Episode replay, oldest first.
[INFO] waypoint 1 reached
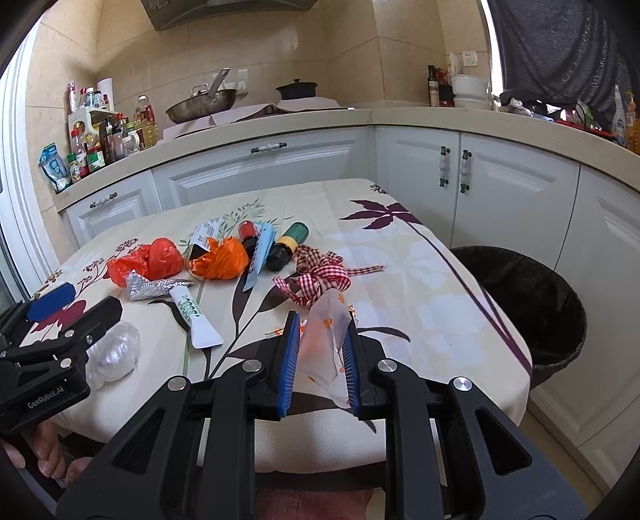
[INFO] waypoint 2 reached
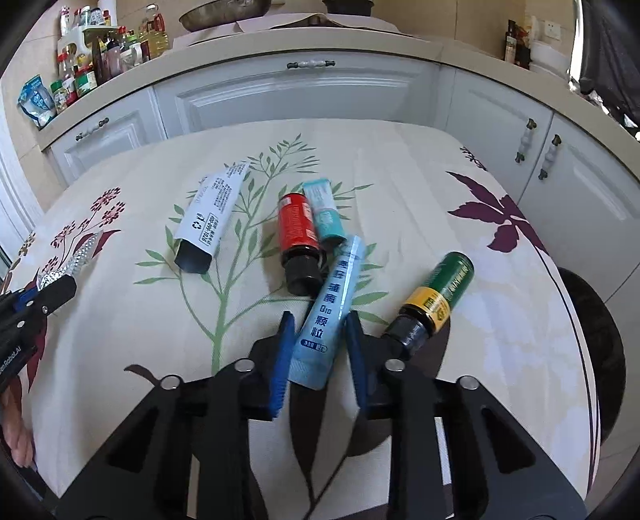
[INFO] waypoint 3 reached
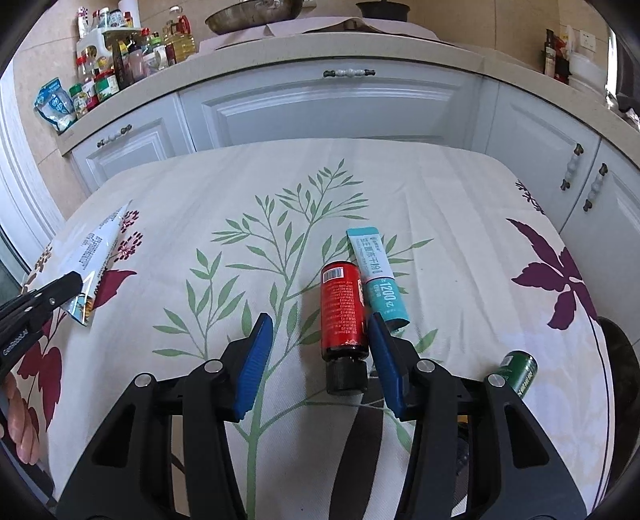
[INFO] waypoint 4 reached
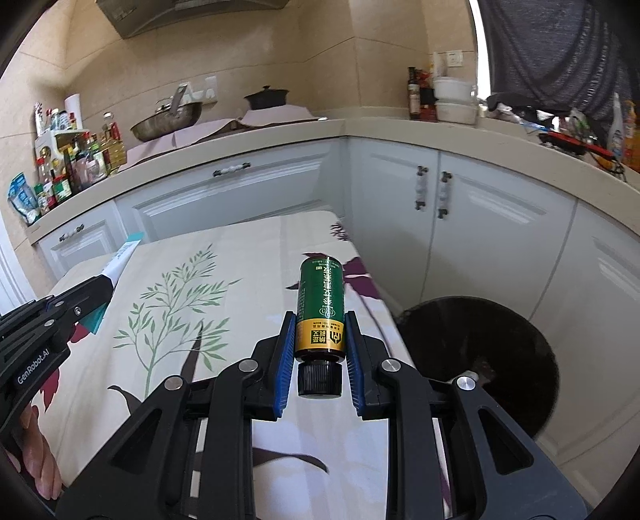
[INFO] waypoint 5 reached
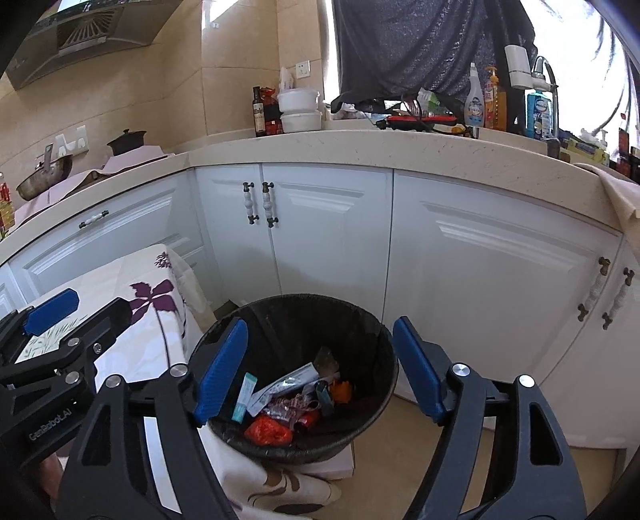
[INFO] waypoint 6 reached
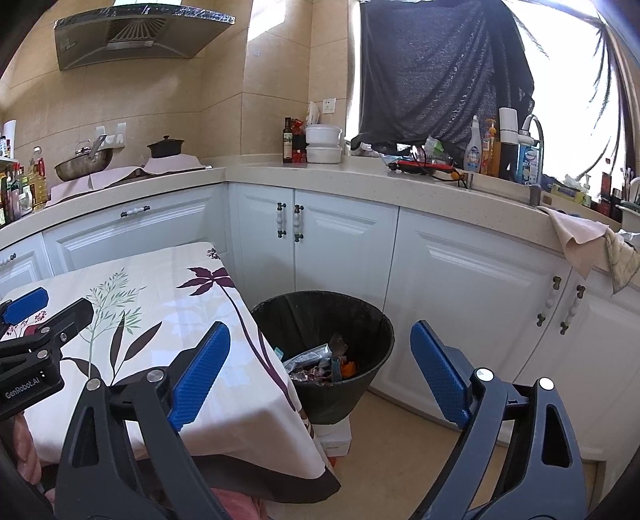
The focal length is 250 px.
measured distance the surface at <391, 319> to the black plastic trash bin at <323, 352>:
24.7 cm
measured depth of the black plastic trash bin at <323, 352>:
49.1 cm
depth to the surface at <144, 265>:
46.5 cm
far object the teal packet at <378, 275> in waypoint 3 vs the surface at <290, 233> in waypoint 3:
the surface at <290, 233> in waypoint 3
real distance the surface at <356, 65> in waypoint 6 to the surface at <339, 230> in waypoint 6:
106.4 cm
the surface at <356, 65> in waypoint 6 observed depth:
104.5 cm
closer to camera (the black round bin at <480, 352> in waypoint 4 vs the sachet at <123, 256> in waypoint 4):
the sachet
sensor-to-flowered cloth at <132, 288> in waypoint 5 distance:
31.5 cm
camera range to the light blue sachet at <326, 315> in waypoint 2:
12.0 cm
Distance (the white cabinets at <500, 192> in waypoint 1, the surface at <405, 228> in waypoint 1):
39.0 cm
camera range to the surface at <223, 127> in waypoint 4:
64.2 cm
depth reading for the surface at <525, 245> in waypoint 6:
36.8 cm
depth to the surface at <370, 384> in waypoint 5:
33.2 cm
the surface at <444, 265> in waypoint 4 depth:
60.5 cm
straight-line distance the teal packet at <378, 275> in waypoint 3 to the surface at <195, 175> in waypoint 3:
28.1 cm
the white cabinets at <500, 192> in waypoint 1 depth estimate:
46.7 cm
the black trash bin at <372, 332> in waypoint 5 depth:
32.8 cm
